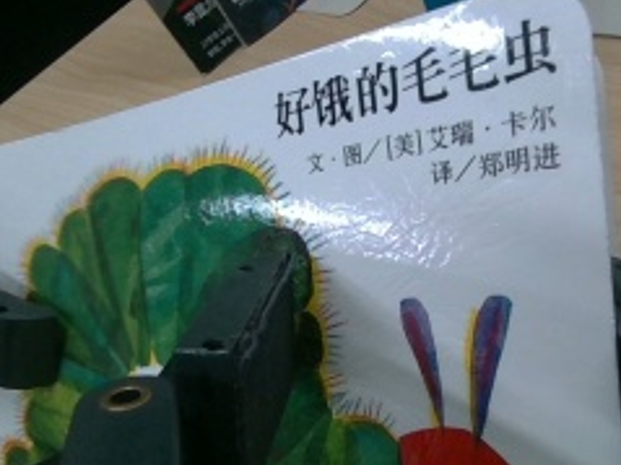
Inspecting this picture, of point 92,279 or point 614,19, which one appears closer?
point 92,279

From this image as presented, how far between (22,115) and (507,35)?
0.482 m

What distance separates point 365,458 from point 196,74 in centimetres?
33.9

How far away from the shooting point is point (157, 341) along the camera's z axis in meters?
0.134

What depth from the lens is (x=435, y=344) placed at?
0.088m

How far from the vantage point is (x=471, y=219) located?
0.085m

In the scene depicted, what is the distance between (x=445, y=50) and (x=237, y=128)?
0.045m

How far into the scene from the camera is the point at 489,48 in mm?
83

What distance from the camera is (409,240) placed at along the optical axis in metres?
0.090

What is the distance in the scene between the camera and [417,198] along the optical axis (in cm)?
9.0

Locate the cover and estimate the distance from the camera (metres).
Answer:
(406,206), 0.091 metres

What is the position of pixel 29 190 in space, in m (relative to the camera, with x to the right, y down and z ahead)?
(-0.077, -0.011, 0.168)

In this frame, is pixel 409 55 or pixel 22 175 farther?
pixel 22 175

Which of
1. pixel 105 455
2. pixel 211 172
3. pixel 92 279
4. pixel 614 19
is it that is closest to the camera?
pixel 105 455

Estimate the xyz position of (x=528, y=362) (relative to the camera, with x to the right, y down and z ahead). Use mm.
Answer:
(33, 19, 80)

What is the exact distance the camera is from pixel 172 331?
5.08 inches

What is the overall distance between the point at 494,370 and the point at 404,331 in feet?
0.052

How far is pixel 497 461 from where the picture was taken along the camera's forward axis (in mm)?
83
